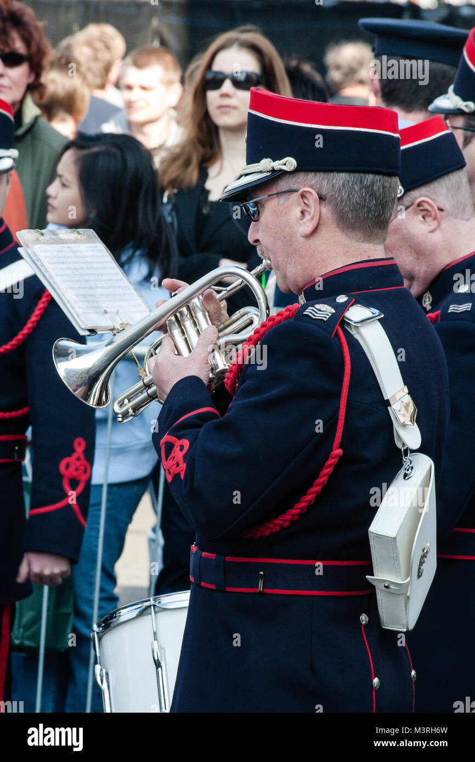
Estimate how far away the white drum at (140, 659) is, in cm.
573.8
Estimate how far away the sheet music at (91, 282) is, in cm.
491.4
